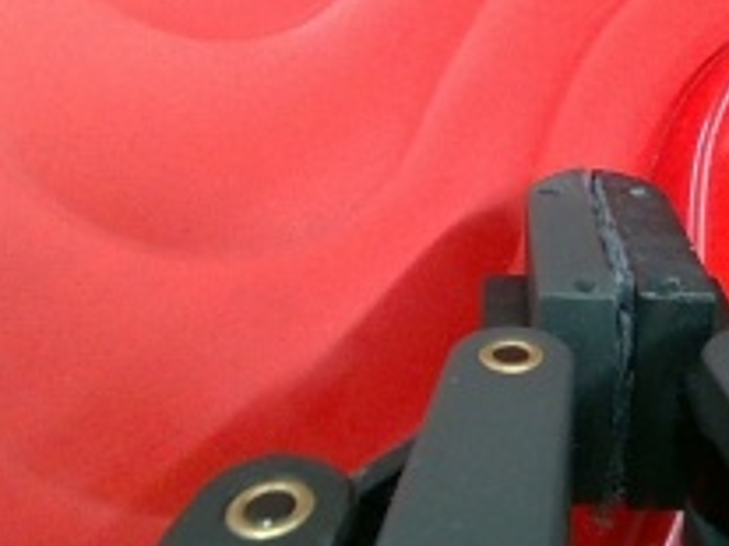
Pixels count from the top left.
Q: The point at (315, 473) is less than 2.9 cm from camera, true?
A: No
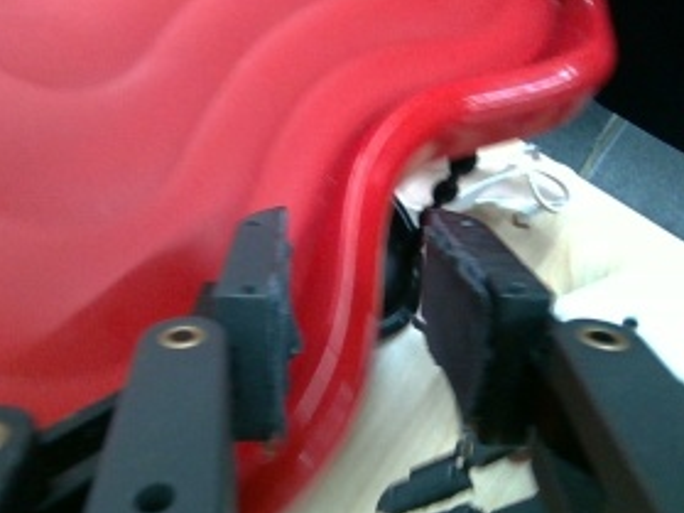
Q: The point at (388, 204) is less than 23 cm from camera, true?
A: Yes
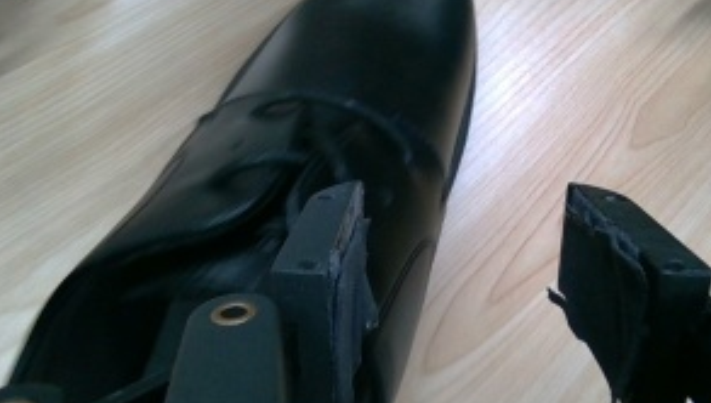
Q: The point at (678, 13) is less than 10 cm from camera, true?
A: No
